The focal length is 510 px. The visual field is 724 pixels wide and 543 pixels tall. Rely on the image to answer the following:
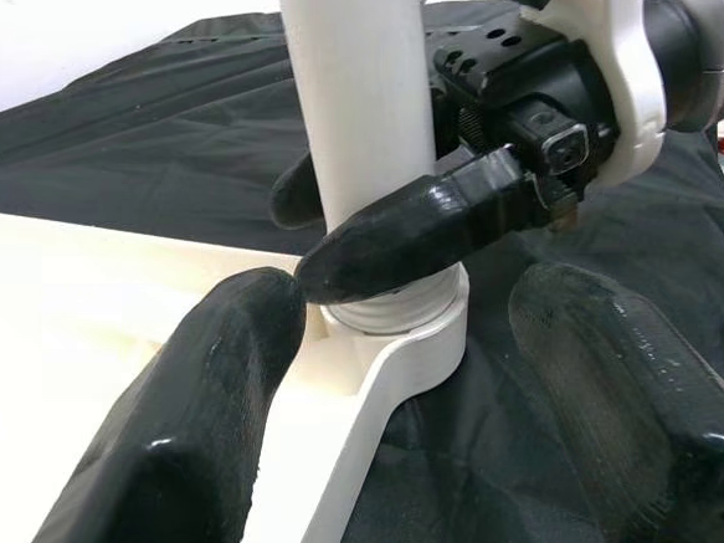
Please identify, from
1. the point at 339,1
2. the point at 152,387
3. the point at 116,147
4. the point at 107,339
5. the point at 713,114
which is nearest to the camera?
the point at 152,387

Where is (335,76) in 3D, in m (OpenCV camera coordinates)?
(-0.007, -0.050, 0.129)

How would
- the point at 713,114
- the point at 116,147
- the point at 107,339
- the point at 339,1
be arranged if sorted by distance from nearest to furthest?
1. the point at 339,1
2. the point at 713,114
3. the point at 107,339
4. the point at 116,147

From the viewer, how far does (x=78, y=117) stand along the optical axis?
465mm

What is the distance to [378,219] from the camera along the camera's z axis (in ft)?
0.443

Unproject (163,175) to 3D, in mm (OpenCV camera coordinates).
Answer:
(-135, -65, 345)

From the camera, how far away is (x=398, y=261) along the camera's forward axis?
0.135 meters

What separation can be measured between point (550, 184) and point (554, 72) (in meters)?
0.031

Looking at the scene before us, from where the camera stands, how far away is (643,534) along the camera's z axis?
6.3cm

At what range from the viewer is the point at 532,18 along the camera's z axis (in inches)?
5.76

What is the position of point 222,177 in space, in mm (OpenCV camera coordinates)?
(-91, -62, 331)

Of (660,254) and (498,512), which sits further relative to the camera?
(660,254)

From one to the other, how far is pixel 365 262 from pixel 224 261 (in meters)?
0.085

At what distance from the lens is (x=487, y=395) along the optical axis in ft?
0.607

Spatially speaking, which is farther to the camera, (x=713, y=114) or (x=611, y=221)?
(x=611, y=221)

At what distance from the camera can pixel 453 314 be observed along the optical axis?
0.172 meters

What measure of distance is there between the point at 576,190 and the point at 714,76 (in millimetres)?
54

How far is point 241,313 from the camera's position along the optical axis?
0.077 m

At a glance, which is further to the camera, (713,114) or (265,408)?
(713,114)

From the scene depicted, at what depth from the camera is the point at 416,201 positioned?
13.2 cm

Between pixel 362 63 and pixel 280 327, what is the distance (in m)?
0.073

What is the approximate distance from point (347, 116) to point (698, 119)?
11.6 centimetres

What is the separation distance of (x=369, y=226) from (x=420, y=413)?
8.2cm
